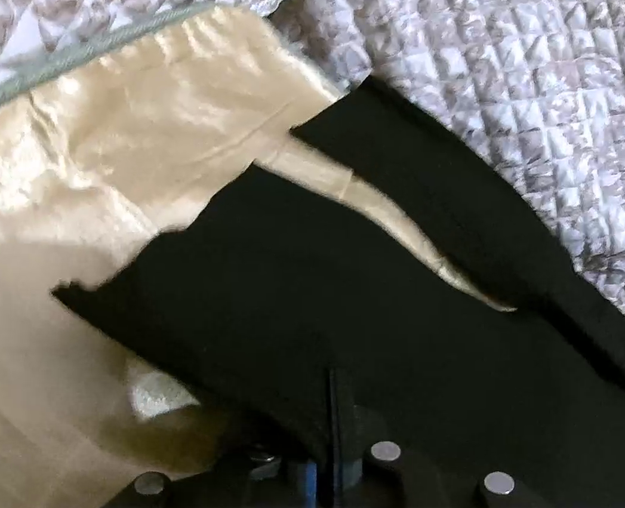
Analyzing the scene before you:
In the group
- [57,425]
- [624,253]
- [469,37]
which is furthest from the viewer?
[624,253]

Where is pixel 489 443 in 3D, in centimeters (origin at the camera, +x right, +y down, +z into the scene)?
(8.4, 8.9, 14.2)

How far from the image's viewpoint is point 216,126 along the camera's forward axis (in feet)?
0.679

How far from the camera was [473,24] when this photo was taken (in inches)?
11.21

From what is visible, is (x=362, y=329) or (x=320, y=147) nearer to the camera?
(x=362, y=329)

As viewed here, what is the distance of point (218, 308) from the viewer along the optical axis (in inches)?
5.13

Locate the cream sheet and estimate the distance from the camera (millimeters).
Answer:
(29, 230), 114 millimeters

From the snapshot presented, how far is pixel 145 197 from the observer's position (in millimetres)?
152

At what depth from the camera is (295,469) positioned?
76mm

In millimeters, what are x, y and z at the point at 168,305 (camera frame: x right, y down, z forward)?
(-51, 18, 122)

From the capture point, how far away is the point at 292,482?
7.3 centimetres

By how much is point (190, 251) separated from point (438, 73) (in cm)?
29.8

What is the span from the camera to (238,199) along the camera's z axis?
0.178m

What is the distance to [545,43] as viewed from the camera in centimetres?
27.6

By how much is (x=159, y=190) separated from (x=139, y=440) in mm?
109

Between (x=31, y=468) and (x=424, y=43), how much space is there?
15.81 inches

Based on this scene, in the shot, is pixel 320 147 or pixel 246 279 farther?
pixel 320 147

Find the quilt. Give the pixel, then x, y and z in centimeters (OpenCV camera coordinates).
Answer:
[566, 80], at (26.3, -18.9, 28.6)

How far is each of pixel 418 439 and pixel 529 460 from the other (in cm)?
7.4
